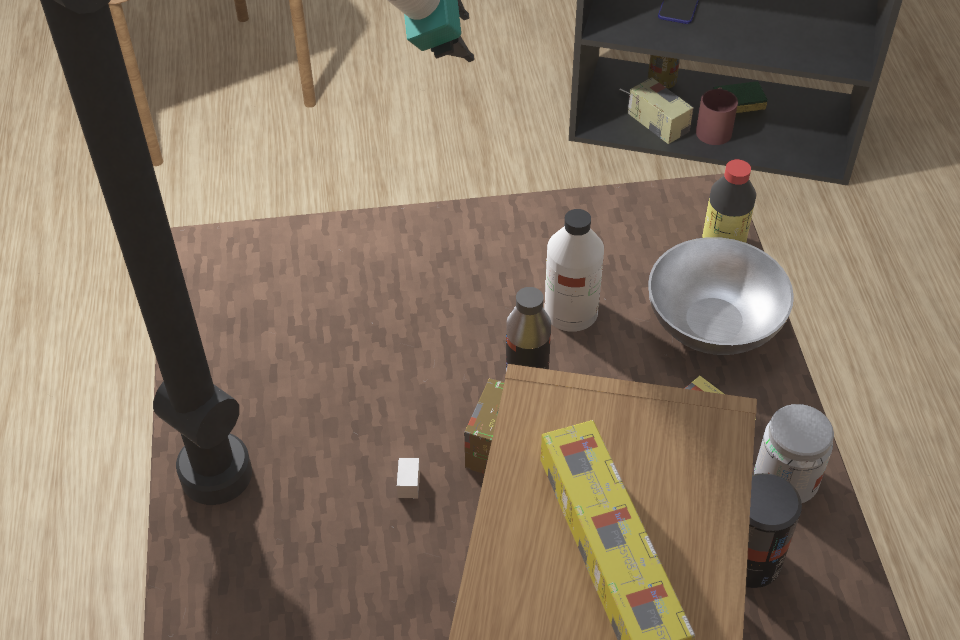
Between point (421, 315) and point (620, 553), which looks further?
point (421, 315)

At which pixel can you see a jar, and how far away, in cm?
(797, 448), 131.5 cm

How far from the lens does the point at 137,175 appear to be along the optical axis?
3.418 feet

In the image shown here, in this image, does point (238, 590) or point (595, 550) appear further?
point (238, 590)

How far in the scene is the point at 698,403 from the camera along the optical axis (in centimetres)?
108.2

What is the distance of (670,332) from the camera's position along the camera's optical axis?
148.7 centimetres

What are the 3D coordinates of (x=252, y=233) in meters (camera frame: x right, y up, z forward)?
(-0.295, 0.112, 1.656)

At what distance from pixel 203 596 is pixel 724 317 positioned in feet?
2.27

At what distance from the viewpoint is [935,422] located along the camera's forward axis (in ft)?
7.79

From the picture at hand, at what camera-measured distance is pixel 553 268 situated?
147.7cm

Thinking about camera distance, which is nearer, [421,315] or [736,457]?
[736,457]

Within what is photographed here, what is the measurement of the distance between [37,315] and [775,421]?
1.72m

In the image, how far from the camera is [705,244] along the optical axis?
1567 millimetres

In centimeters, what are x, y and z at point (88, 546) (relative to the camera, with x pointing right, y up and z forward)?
(-68.1, -39.4, 221.8)

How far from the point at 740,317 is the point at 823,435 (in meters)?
0.26

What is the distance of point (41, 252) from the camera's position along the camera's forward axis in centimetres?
267.2

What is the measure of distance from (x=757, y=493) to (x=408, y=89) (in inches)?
76.43

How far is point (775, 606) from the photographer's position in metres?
1.31

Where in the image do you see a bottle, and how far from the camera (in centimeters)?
[528, 331], 140.0 centimeters
